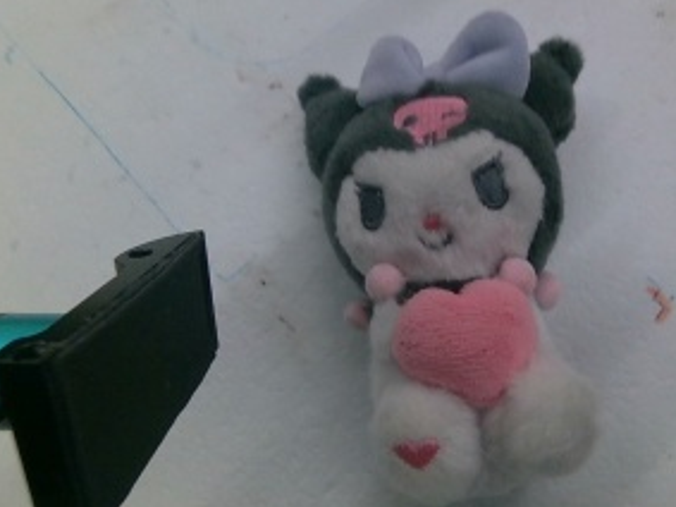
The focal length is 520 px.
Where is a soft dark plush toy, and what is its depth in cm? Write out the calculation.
Pixel: (431, 144)
Edge pixels: (435, 64), (529, 479)
Span in pixels = sqrt((529 - 435)^2 + (479 - 64)^2) = 426 px
Real span: about 10.6 cm
Depth = focal length * real span / span in pixels = 520 * 10.6 / 426 = 12.9 cm
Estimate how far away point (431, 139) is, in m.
0.12
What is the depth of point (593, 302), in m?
0.16
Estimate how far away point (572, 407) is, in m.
0.10
